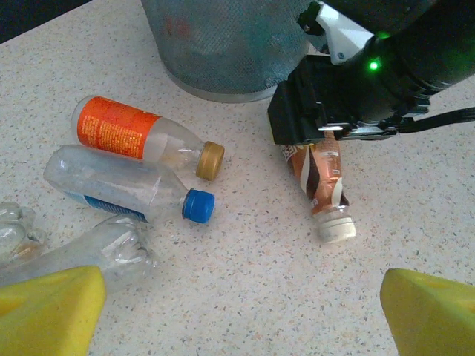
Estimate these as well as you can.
TCP to the orange-labelled bottle at (x=122, y=130) along tool axis: 21 centimetres
fingertip-to-orange-labelled bottle at (x=122, y=130) lateral offset: left by 12 centimetres
